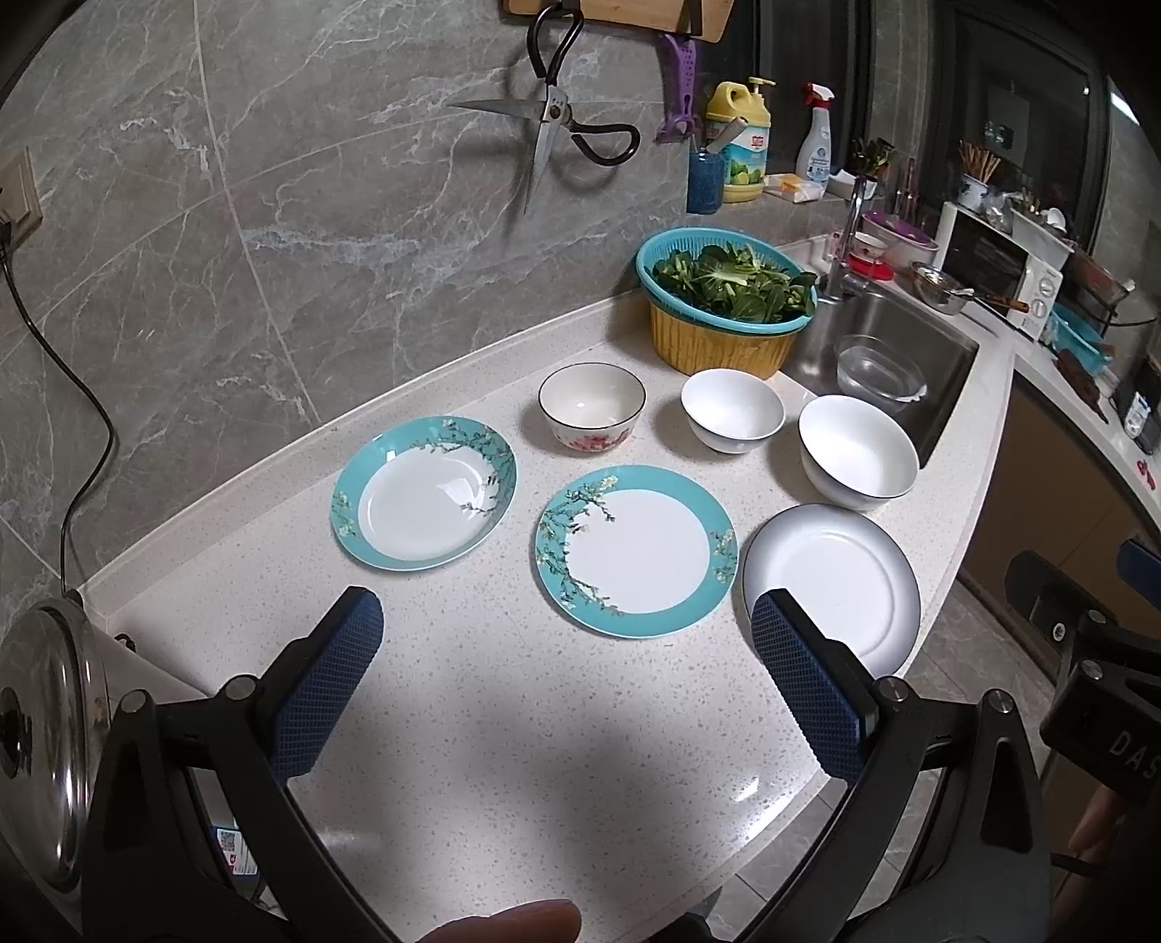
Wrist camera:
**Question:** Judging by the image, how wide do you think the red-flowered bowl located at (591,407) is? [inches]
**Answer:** about 5.0 inches

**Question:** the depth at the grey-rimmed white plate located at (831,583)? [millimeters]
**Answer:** about 397 millimeters

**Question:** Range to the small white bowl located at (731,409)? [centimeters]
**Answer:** about 54.5 centimeters

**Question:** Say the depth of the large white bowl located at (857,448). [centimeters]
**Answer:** about 50.4 centimeters

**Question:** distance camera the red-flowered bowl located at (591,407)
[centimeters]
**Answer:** about 58.2 centimeters

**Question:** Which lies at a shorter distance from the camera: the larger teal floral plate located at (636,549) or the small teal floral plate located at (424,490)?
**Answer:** the larger teal floral plate

